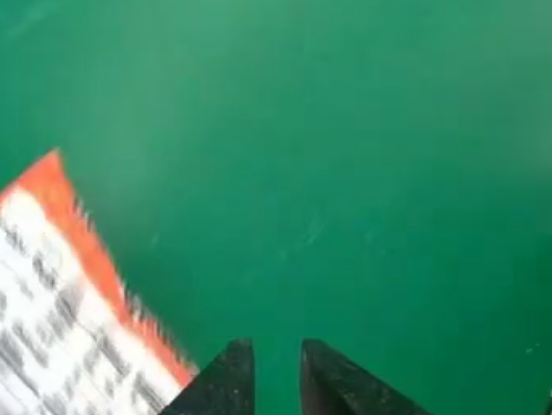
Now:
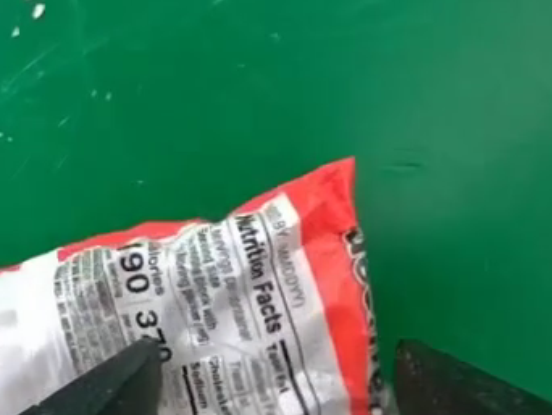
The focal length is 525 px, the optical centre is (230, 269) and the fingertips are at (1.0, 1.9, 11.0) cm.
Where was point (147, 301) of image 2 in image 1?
out of view
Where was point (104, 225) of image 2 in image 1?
out of view
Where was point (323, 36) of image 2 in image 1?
out of view
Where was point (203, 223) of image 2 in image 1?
out of view
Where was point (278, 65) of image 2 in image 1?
out of view
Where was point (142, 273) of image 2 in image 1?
out of view
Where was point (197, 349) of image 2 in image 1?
out of view
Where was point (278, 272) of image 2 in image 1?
[38, 245]
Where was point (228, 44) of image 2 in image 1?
out of view
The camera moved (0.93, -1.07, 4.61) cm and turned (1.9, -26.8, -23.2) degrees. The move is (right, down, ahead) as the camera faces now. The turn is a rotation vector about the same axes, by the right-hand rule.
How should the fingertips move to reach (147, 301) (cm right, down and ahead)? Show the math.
Match in image 1: out of view, so can't triangulate
Estimated depth ≈ 10.0 cm
Right of the camera = (x − centre x) × depth ÷ focal length = (147 − 230) × 10.0 ÷ 525 = -1.6 cm
Down from the camera = (y − centre y) × depth ÷ focal length = (301 − 269) × 10.0 ÷ 525 = 0.6 cm
From the fingertips = (right, down, depth) − fingertips = (-1.6, 0.6, 10.0) − (1.0, 1.9, 11.0) = (-2.6, -1.3, -1.0) cm
Between the fingers? maybe
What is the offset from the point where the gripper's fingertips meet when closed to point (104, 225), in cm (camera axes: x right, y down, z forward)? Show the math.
Match in image 1: out of view, so can't triangulate
Estimated depth ≈ 12.5 cm
Right of the camera = (x − centre x) × depth ÷ focal length = (104 − 230) × 12.5 ÷ 525 = -3.0 cm
Down from the camera = (y − centre y) × depth ÷ focal length = (225 − 269) × 12.5 ÷ 525 = -1.0 cm
From the fingertips = (right, down, depth) − fingertips = (-3.0, -1.0, 12.5) − (1.0, 1.9, 11.0) = (-4.0, -2.9, 1.5) cm
Between the fingers? no
